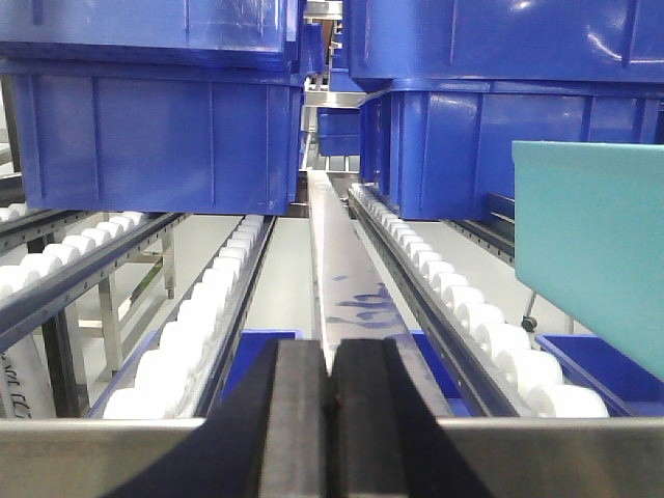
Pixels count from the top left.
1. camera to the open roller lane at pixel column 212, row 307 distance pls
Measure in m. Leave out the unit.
0.337
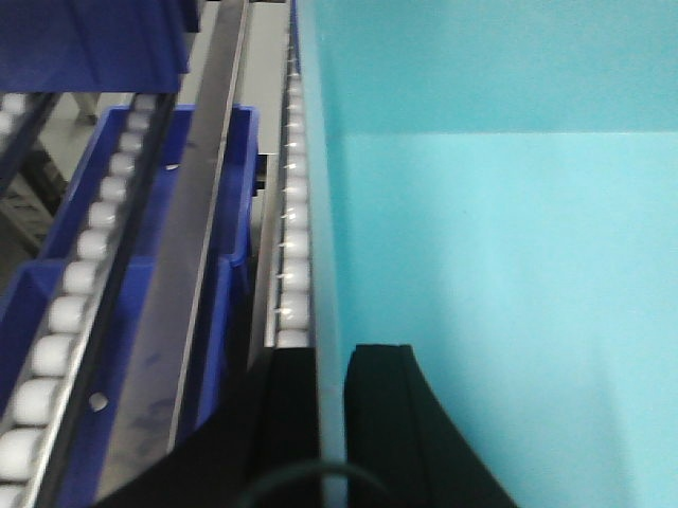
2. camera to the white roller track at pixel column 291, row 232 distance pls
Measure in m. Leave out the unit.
0.463
